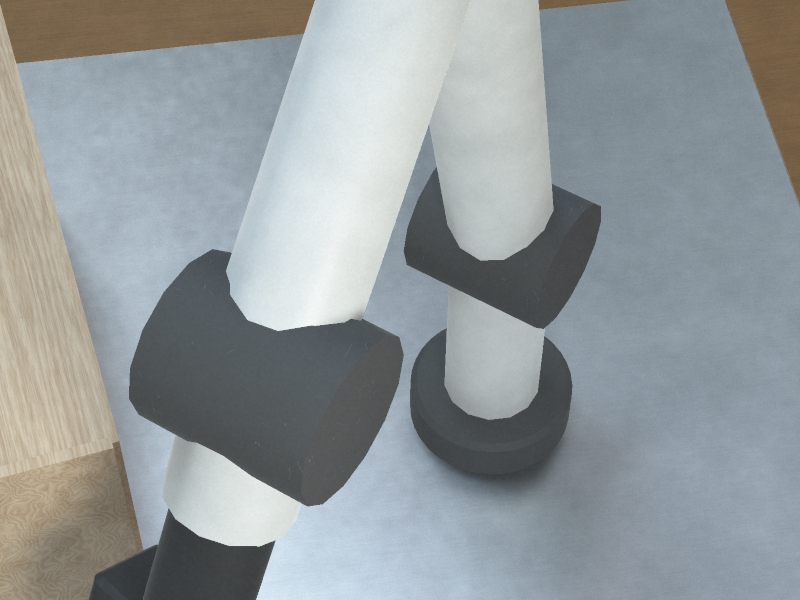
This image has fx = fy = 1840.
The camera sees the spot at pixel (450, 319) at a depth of 1.121 m.
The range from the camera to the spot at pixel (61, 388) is 0.900 m.
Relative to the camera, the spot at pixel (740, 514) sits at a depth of 1.171 m.
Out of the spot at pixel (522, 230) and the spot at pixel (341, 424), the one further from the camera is the spot at pixel (522, 230).
